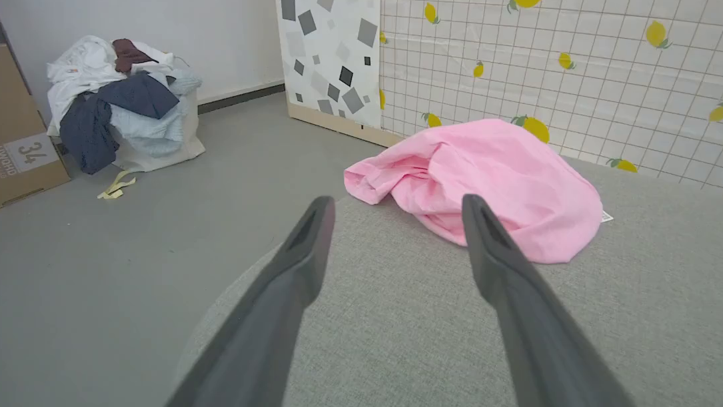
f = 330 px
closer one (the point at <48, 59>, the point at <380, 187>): The point at <380, 187>
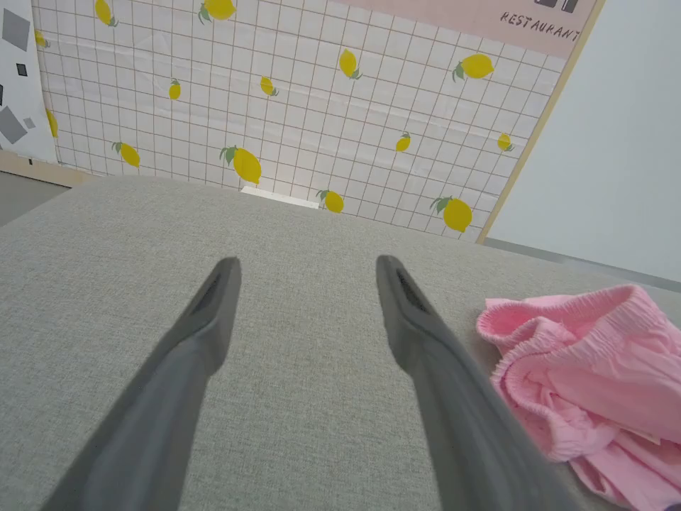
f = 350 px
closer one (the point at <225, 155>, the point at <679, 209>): The point at <225, 155>
